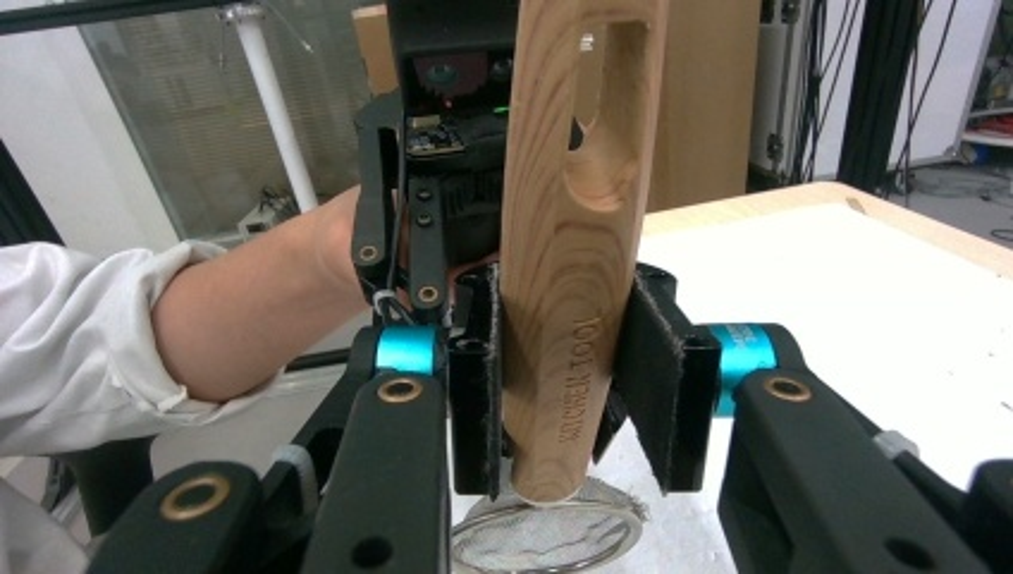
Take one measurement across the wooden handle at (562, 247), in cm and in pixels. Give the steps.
Actual span: about 2.2 cm
Endpoints: (503, 242), (634, 254)
Span in pixels = sqrt((634 - 503)^2 + (254 - 242)^2) = 132 px
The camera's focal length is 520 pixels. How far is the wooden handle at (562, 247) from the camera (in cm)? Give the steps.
Depth = focal length * actual span / span in pixels = 520 * 2.2 / 132 = 8.7 cm
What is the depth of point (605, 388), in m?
0.10
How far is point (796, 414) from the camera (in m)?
0.06
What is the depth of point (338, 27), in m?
2.21
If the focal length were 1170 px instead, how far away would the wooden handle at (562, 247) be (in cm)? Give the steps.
Depth = focal length * actual span / span in pixels = 1170 * 2.2 / 132 = 19.5 cm
